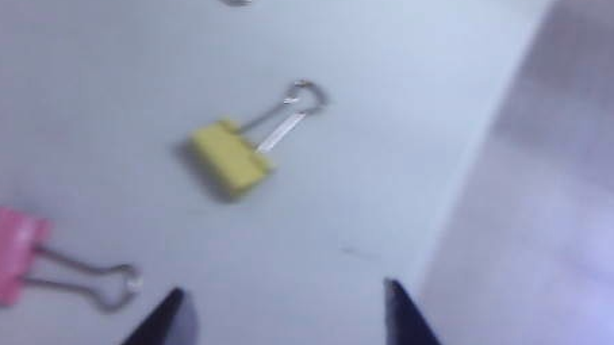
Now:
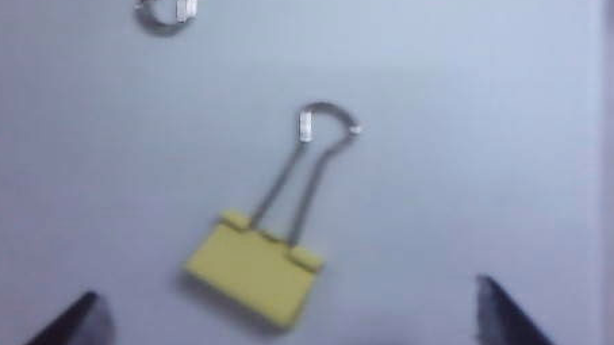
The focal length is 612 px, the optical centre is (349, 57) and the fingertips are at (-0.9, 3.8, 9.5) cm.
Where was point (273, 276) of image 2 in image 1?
[241, 164]
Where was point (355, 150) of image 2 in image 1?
[320, 116]
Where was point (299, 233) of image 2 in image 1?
[267, 148]
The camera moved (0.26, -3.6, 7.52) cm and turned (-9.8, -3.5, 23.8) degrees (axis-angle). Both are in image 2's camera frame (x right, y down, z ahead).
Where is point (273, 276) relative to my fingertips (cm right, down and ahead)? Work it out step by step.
In image 1: (241, 164)
Lens distortion: small
Without the rotation = (241, 164) rotated by (9.8, 3.5, -23.8) degrees = (310, 87)
Disparity in y = 87 - 276 = -189 px
Pixels from centre = 87 - 57 = 30 px
Depth = (focal length * move down - pixels from centre * move ahead) / disparity = (612 * (-3.6) - 30 * 7.52) / (-189) = (-2203.2 - 225.6) / (-189) = -2428.8 / (-189) = 12.9 cm
Right of the camera = (x - centre x) * depth / focal length = (273 - 349) * 12.9 / 612 = -1.6 cm
Down from the camera = (y - centre y) * depth / focal length = (276 - 57) * 12.9 / 612 = 4.6 cm
From the fingertips = (right, down, depth) - fingertips = (-1.6, 4.6, 12.9) - (-0.9, 3.8, 9.5) = (-0.7, 0.8, 3.4) cm
Would closing now pinch that exact spot? no
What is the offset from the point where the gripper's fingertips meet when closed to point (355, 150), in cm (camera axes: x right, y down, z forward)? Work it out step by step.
In image 1: (320, 116)
Lens distortion: small
Without the rotation = (320, 116) rotated by (9.8, 3.5, -23.8) degrees = (361, 13)
Disparity in y = 13 - 150 = -137 px
Pixels from centre = 13 - 57 = -44 px
Depth = (focal length * move down - pixels from centre * move ahead) / disparity = (612 * (-3.6) - (-44) * 7.52) / (-137) = (-2203.2 - (-330.88)) / (-137) = -1872.32 / (-137) = 13.7 cm
Right of the camera = (x - centre x) * depth / focal length = (355 - 349) * 13.7 / 612 = 0.1 cm
Down from the camera = (y - centre y) * depth / focal length = (150 - 57) * 13.7 / 612 = 2.1 cm
From the fingertips = (right, down, depth) - fingertips = (0.1, 2.1, 13.7) - (-0.9, 3.8, 9.5) = (1.0, -1.7, 4.2) cm
Would closing now pinch that exact spot? no
